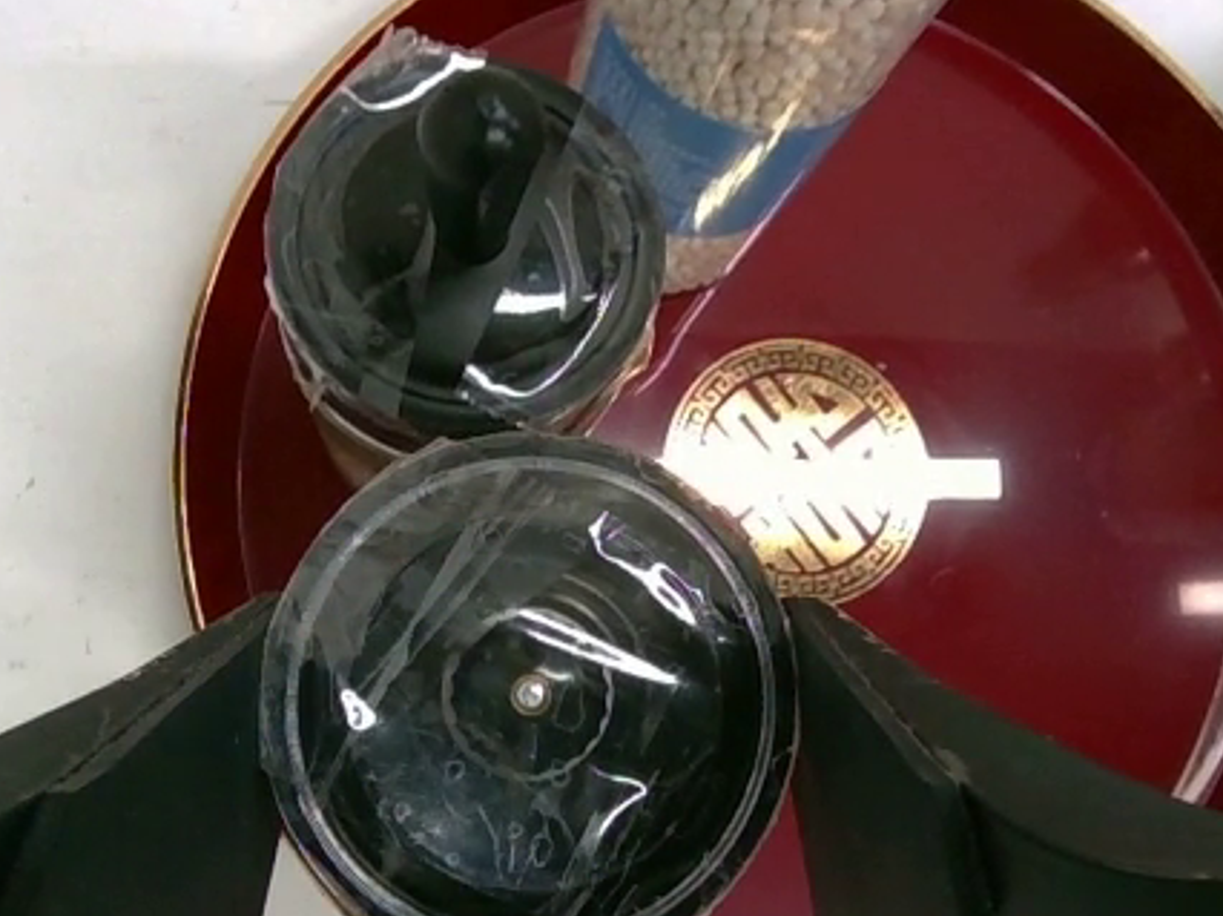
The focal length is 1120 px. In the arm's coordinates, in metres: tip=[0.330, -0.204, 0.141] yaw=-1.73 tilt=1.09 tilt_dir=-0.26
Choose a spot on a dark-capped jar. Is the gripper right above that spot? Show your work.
Dark-capped jar: at (526, 656)
Going straight down, the gripper lands at: (540, 623)
Gap right in the picture ≈ -0.004 m
Gap up in the picture ≈ -0.005 m
Picture right, in the arm's axes = (cos(yaw), sin(yaw)) = (cos(-1.73), sin(-1.73)) = (-0.159, -0.987)
Picture up, in the arm's axes = (-sin(yaw), cos(yaw)) = (0.987, -0.159)
Move = gap right · picture right + gap up · picture up = -0.004 · (-0.159, -0.987) + (-0.005) · (0.987, -0.159) = (-0.004, 0.005) m
New position = tip + move = (0.330, -0.204) + (-0.004, 0.005) = (0.326, -0.199) m
Length of the move = √((-0.004)² + 0.005²) = 0.006 m
Lined up (within 0.02 m)? 0.006 < 0.02, so yes
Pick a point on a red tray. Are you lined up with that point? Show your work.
Red tray: at (1115, 512)
Going straight down, the gripper lands at: (540, 623)
Gap right in the picture ≈ 0.176 m
Gap up in the picture ≈ 0.042 m
Picture right, in the arm's axes = (cos(yaw), sin(yaw)) = (cos(-1.73), sin(-1.73)) = (-0.159, -0.987)
Picture up, in the arm's axes = (-sin(yaw), cos(yaw)) = (0.987, -0.159)
Move = gap right · picture right + gap up · picture up = 0.176 · (-0.159, -0.987) + 0.042 · (0.987, -0.159) = (0.013, -0.180) m
New position = tip + move = (0.330, -0.204) + (0.013, -0.180) = (0.343, -0.384) m
Length of the move = √(0.013² + (-0.180)²) = 0.180 m
Lined up (within 0.02 m)? 0.180 ≥ 0.02, so no
